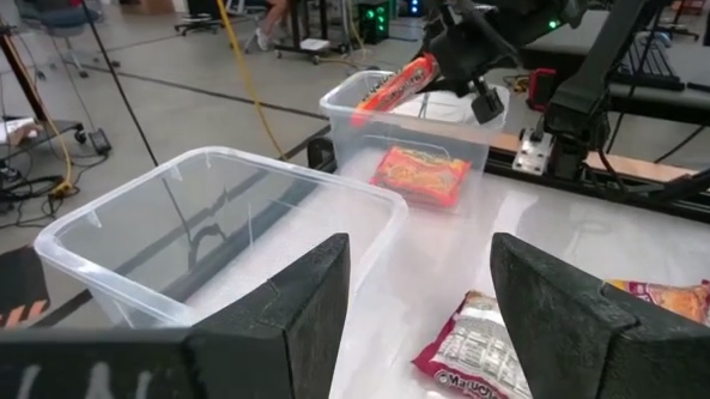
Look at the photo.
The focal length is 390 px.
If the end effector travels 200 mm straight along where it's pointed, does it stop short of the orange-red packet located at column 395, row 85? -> yes
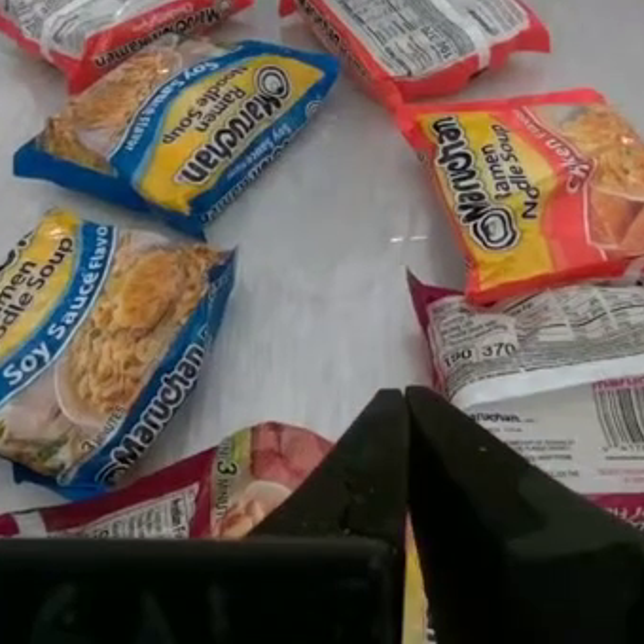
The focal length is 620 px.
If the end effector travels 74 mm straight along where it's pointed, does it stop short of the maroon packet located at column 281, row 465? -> no
